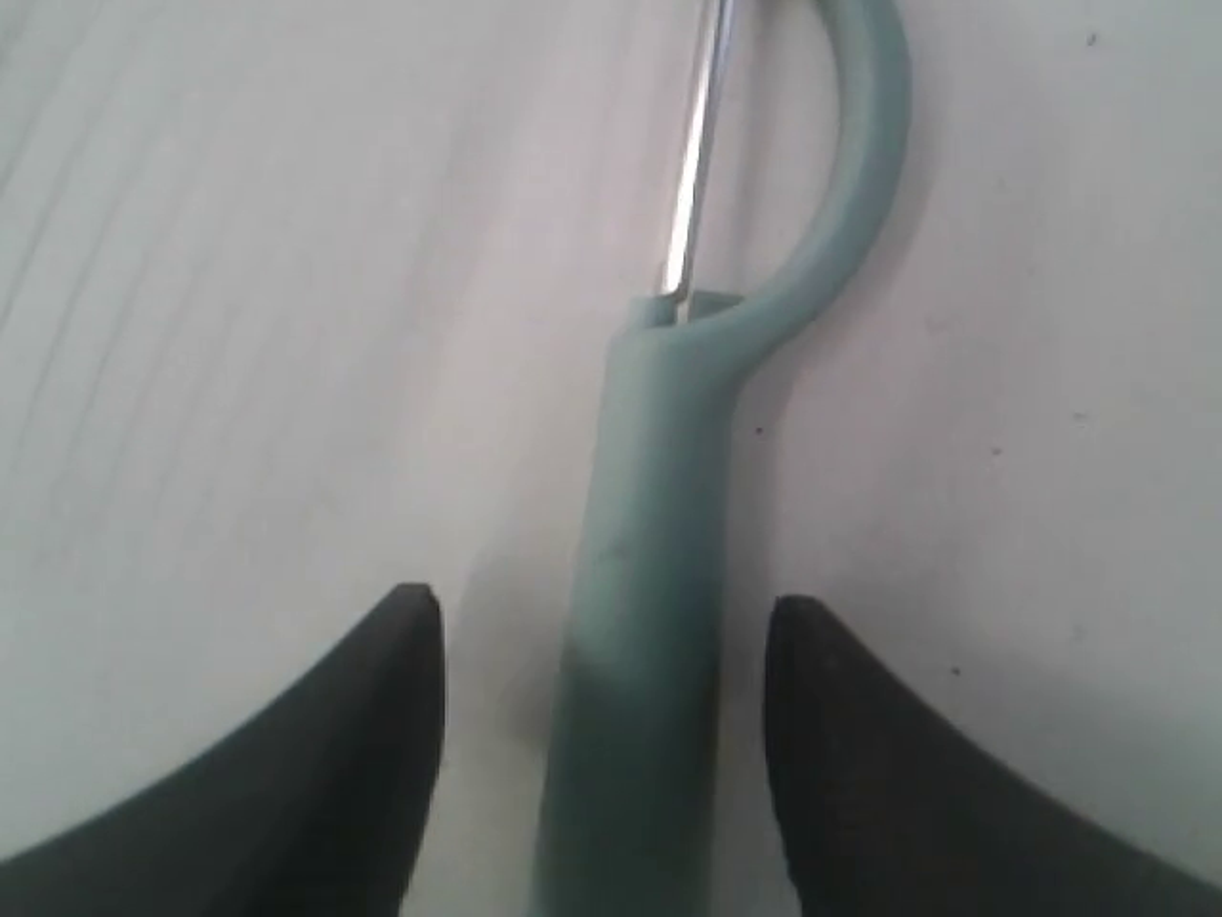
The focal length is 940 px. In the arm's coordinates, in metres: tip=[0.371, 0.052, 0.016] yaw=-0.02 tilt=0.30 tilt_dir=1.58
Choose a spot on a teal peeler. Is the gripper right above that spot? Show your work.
Teal peeler: pixel (661, 572)
Going straight down, the gripper lands at: (603, 670)
Gap right in the image ≈ 0.007 m
Gap up in the image ≈ 0.013 m
Image right, in the arm's axes = (cos(yaw), sin(yaw)) = (cos(-0.02), sin(-0.02)) = (1.000, -0.020)
Image up, in the arm's axes = (-sin(yaw), cos(yaw)) = (0.020, 1.000)
Move = gap right · image right + gap up · image up = 0.007 · (1.000, -0.020) + 0.013 · (0.020, 1.000) = (0.007, 0.013) m
Goal = tip + move = (0.371, 0.052) + (0.007, 0.013) = (0.378, 0.065) m
Length of the move = √(0.007² + 0.013²) = 0.015 m
Lined up (within 0.02 m)? 0.015 < 0.02, so yes
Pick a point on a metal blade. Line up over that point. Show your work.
Metal blade: pixel (688, 172)
Going straight down, the gripper lands at: (603, 670)
Gap right in the image ≈ 0.010 m
Gap up in the image ≈ 0.065 m
Image right, in the arm's axes = (cos(yaw), sin(yaw)) = (cos(-0.02), sin(-0.02)) = (1.000, -0.020)
Image up, in the arm's axes = (-sin(yaw), cos(yaw)) = (0.020, 1.000)
Move = gap right · image right + gap up · image up = 0.010 · (1.000, -0.020) + 0.065 · (0.020, 1.000) = (0.011, 0.065) m
Goal = tip + move = (0.371, 0.052) + (0.011, 0.065) = (0.382, 0.117) m
Length of the move = √(0.011² + 0.065²) = 0.066 m
Lined up before the move (within 0.02 m)? 0.066 ≥ 0.02, so no
